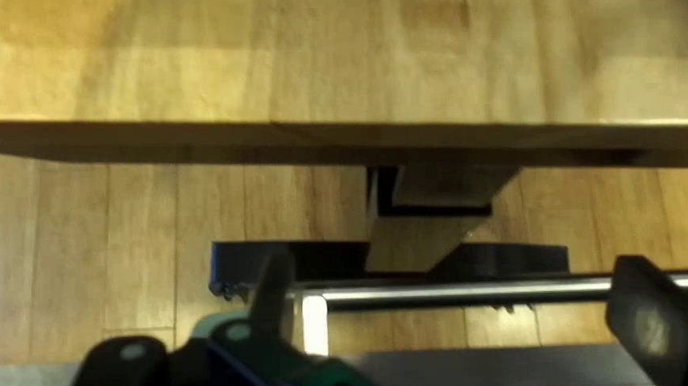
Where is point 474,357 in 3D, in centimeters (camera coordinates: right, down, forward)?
(5.9, 7.4, 26.1)

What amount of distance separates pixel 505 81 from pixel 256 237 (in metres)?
0.95

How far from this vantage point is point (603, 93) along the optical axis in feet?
0.85

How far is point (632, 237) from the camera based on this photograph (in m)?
1.10

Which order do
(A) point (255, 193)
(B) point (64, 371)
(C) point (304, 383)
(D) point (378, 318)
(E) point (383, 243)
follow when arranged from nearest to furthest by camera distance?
1. (C) point (304, 383)
2. (B) point (64, 371)
3. (E) point (383, 243)
4. (D) point (378, 318)
5. (A) point (255, 193)

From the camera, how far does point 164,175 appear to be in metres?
1.21

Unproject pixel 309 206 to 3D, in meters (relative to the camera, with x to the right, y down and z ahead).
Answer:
(-0.070, 0.028, 1.180)

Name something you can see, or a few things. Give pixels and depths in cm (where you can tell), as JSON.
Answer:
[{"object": "handle", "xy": [519, 290]}, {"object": "wooden table", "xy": [303, 60], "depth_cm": 26.5}]

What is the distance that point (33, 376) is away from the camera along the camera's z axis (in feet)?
0.81

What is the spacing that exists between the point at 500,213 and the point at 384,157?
83.7 centimetres

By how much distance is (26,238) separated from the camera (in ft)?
3.89

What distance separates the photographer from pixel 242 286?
3.358ft

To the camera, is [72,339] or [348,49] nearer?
[348,49]

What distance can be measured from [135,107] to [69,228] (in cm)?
104.4

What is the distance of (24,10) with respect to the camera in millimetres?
274

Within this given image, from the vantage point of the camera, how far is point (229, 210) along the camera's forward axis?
3.879 ft

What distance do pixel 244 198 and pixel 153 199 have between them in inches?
7.39

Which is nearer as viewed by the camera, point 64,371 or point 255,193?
point 64,371
